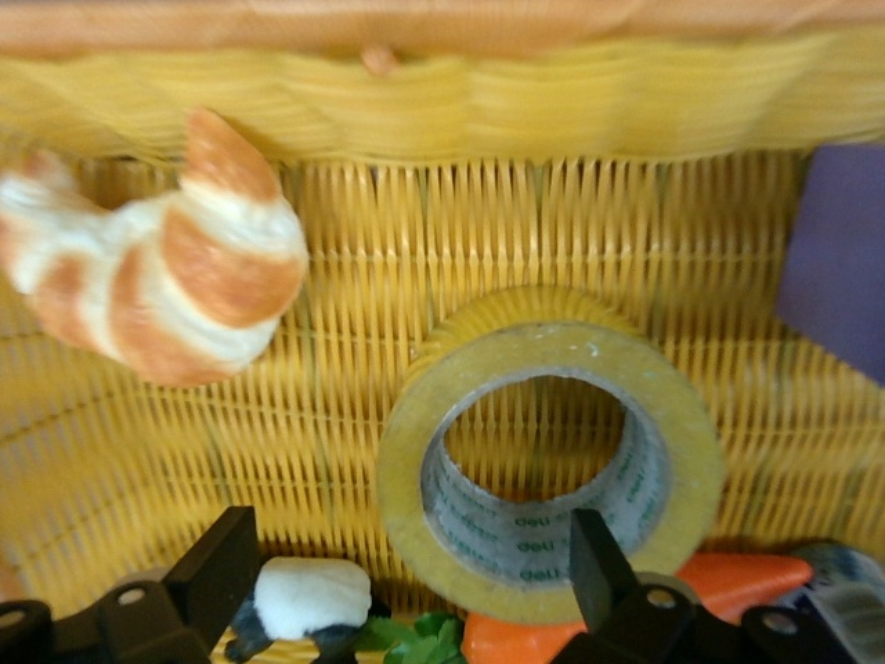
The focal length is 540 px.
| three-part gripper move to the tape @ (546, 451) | Right by 5 cm, up by 1 cm and forward by 6 cm |
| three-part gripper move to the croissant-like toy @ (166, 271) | Left by 7 cm, up by 8 cm and forward by 0 cm |
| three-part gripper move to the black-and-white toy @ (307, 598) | Left by 5 cm, down by 5 cm and forward by 5 cm |
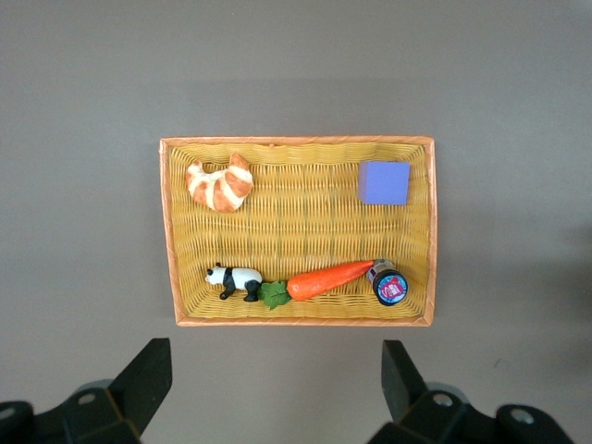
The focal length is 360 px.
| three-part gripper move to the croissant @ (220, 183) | Left by 11 cm, up by 9 cm and forward by 38 cm |
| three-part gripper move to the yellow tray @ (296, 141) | Right by 1 cm, up by 15 cm and forward by 36 cm |
